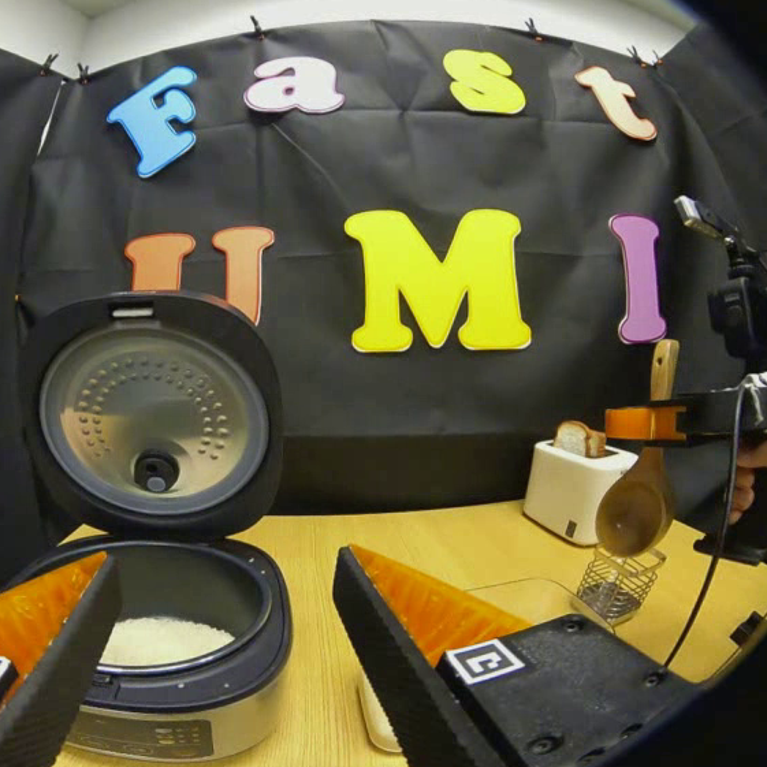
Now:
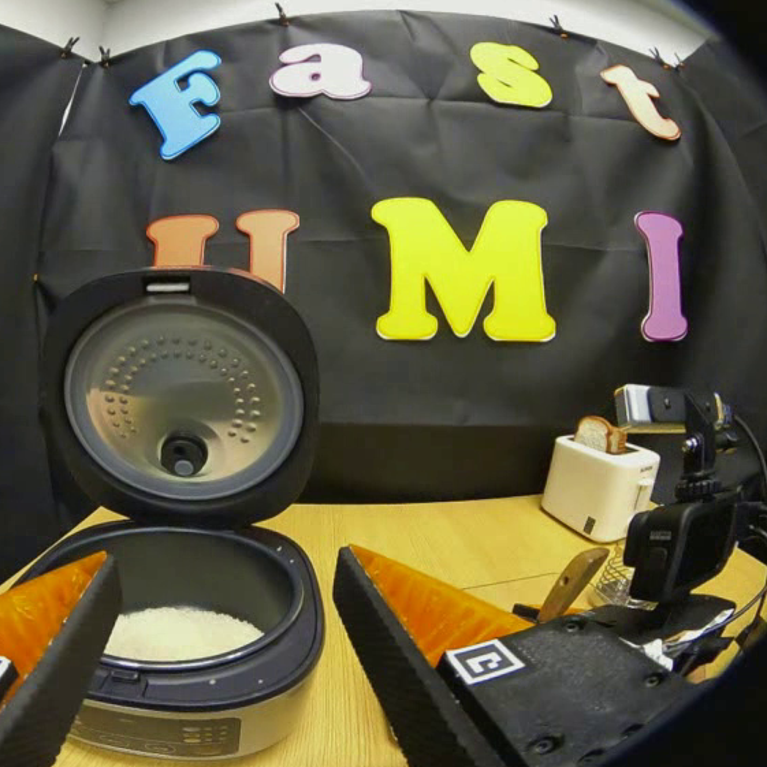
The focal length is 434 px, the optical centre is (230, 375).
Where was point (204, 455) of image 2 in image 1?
[175, 472]
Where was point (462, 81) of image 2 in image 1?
[435, 90]
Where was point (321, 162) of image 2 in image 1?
[295, 176]
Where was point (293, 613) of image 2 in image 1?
[260, 620]
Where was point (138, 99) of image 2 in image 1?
[116, 116]
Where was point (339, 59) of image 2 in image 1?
[313, 72]
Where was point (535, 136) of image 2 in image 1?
[508, 142]
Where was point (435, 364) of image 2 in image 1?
[411, 375]
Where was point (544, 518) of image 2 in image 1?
[526, 523]
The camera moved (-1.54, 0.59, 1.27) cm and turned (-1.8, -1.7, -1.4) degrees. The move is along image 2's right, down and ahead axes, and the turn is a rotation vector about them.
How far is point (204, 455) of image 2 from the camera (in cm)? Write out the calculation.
Same point in image 1: (175, 472)
Lens distortion: too large to triangulate
Estimated depth ≈ 33.7 cm
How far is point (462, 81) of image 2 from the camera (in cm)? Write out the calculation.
Same point in image 1: (435, 90)
Lens distortion: too large to triangulate
Estimated depth ≈ 57.7 cm
